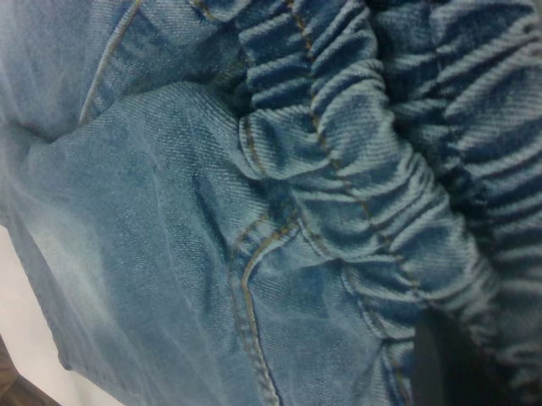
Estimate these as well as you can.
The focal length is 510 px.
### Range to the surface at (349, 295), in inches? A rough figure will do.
5in

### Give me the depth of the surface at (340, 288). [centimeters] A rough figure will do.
13cm

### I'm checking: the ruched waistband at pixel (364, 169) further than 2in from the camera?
yes

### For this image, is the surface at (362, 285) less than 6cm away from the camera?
no

